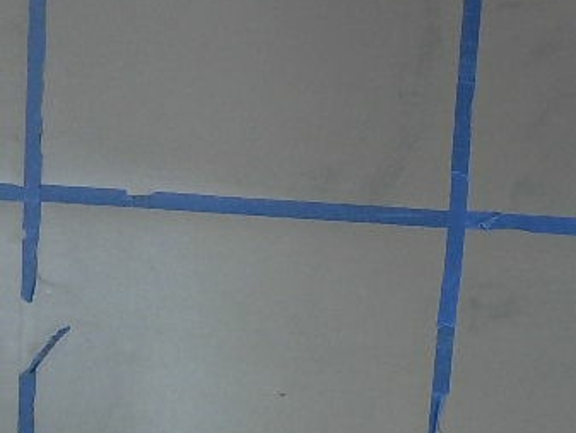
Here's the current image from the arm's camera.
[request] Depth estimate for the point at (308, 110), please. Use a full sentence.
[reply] In camera coordinates, the point at (308, 110) has a depth of 17.9 in.
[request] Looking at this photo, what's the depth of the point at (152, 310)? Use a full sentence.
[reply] Looking through the camera, the point at (152, 310) is about 18.4 in away.
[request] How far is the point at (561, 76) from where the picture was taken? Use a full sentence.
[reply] Along the camera's viewing axis, the point at (561, 76) is 17.4 in out.
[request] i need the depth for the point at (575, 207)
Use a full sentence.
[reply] The distance between the camera and the point at (575, 207) comes out to 17.5 in.
